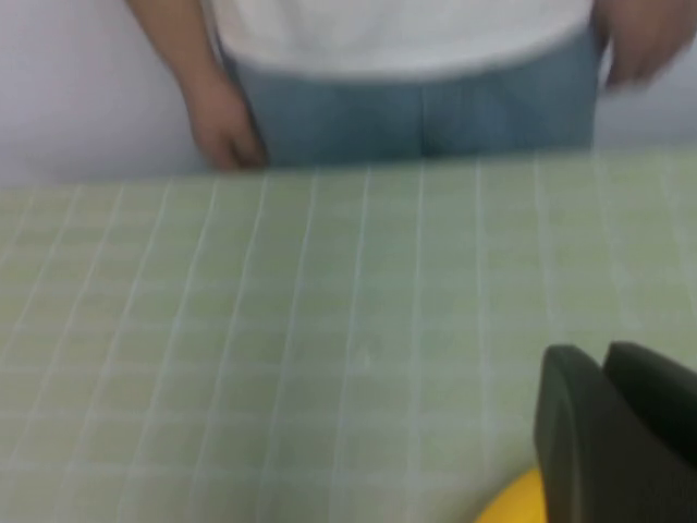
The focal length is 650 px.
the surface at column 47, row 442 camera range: 52.0 centimeters
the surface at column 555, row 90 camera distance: 63.3 centimeters
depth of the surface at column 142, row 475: 48.4 centimeters
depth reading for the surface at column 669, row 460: 7.8 centimeters
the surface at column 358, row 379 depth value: 49.9 centimeters
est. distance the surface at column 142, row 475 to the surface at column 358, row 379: 17.4 centimeters
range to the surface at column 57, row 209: 72.1 centimeters
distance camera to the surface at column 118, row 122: 79.9 centimeters
